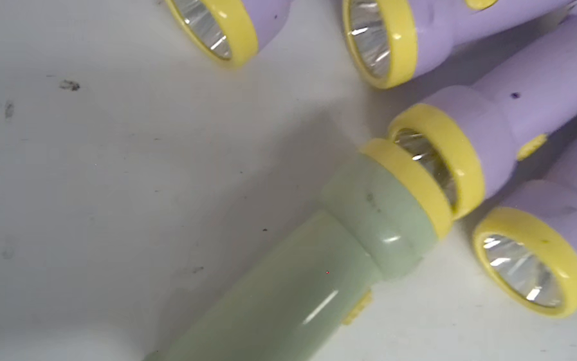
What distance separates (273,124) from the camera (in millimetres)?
191

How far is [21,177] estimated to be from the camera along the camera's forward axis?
0.180m

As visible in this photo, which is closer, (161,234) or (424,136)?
(424,136)

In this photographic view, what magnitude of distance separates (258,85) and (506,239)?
123 mm

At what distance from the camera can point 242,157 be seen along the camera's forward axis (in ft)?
0.615

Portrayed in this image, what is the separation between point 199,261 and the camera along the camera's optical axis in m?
0.180

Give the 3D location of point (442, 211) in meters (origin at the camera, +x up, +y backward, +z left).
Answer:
(-0.010, -0.147, -0.055)

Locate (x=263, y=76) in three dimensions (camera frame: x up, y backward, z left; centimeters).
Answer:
(4.4, -19.4, 1.0)

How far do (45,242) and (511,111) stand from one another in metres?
0.185

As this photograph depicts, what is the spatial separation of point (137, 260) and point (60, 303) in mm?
30

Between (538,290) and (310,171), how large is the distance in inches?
4.13

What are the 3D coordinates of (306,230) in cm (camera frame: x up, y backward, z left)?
(-1.6, -15.4, -0.7)

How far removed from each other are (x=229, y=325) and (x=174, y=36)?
11.8 centimetres

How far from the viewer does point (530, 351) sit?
18.4cm

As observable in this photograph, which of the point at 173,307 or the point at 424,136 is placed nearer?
the point at 424,136

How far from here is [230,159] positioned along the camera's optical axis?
187mm

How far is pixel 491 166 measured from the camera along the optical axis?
0.500 feet

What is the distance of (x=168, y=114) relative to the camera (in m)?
0.188

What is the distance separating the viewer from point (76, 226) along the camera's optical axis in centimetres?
17.8

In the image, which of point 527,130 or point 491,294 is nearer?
point 527,130

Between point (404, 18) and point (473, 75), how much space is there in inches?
2.65
